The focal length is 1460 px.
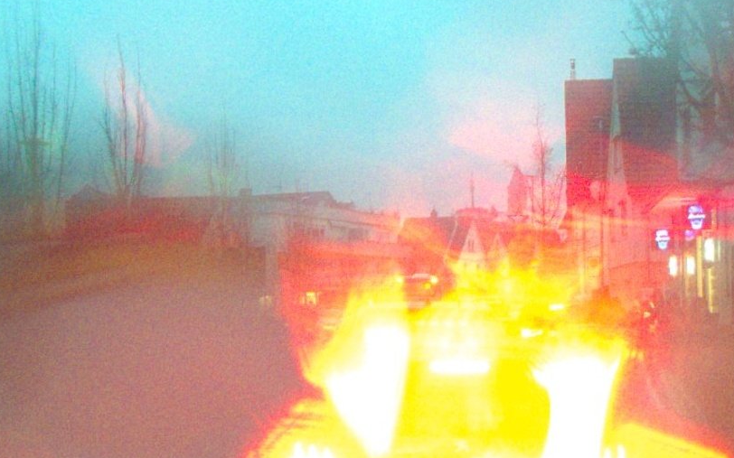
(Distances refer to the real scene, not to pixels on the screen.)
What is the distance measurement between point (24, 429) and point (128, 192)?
13758 millimetres

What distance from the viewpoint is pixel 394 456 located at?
232 inches

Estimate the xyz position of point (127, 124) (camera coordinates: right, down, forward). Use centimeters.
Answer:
(-505, -210, 3149)

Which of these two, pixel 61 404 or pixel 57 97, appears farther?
pixel 57 97

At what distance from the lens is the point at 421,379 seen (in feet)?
20.2

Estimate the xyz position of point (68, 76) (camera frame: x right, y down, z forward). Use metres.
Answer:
(-5.06, -2.45, 25.35)

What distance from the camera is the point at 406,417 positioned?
5886 mm

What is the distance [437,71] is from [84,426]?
14528 millimetres

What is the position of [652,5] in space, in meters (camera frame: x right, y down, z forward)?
(2.01, -1.50, 10.29)

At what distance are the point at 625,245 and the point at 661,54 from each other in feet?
140

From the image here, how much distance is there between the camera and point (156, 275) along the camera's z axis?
72.8 meters

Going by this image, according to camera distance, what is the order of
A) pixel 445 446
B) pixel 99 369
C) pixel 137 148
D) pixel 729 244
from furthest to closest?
pixel 137 148 → pixel 729 244 → pixel 99 369 → pixel 445 446

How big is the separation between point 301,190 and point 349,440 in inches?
2867

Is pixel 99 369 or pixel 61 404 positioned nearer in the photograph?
pixel 61 404

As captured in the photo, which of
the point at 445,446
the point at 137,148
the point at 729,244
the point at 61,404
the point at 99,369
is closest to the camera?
the point at 445,446

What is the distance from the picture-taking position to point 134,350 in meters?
28.4

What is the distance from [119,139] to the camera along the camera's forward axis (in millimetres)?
31461

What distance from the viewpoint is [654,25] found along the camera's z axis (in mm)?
9918

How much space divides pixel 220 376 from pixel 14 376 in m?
12.0

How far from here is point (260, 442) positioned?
6093 mm

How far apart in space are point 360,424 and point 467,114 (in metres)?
1.28

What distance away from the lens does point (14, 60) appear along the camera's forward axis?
25286 mm
